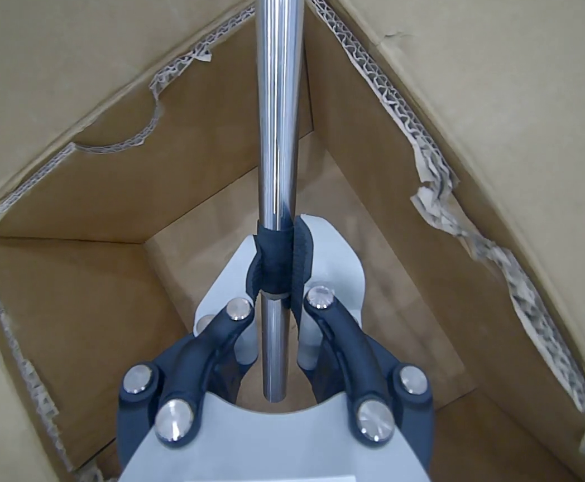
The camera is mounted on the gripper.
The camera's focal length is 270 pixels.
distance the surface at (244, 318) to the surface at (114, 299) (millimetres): 184
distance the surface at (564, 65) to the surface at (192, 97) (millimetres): 172
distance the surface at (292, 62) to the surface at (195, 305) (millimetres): 250
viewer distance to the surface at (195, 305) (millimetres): 277
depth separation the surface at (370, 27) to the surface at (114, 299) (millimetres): 106
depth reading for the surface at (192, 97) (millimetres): 145
